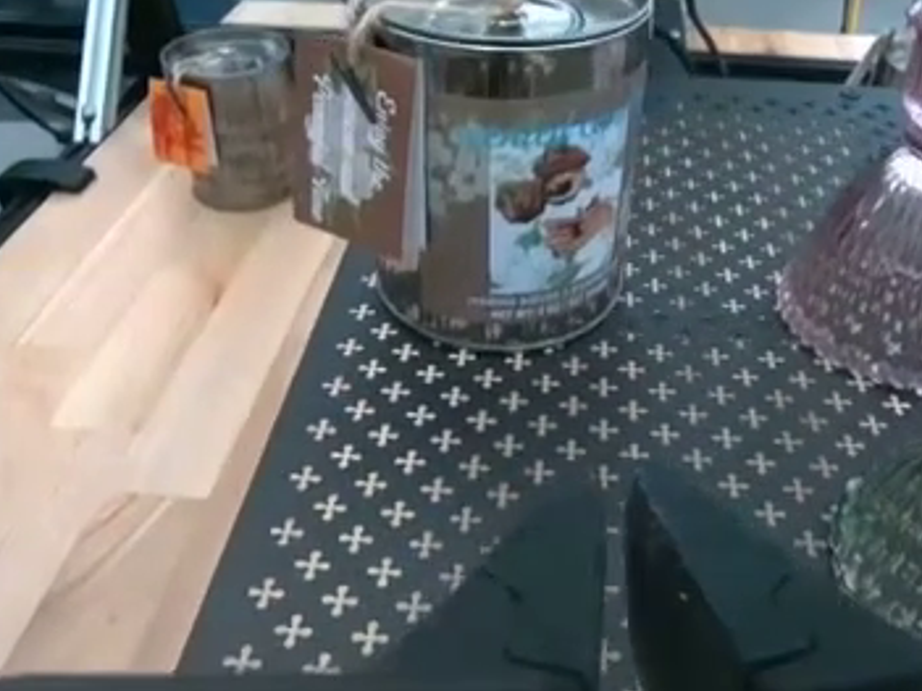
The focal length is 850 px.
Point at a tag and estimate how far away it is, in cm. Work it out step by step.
Pixel: (179, 103)
Opposite edges: (183, 85), (183, 166)
Apparent span = 166 − 85 = 81 px
Actual span ≈ 4.9 cm
Distance from the camera = focal length × actual span / apparent span = 850 × 4.9 / 81 = 51.4 cm
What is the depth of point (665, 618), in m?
0.088
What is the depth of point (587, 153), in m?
0.208
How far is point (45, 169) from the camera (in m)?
0.565
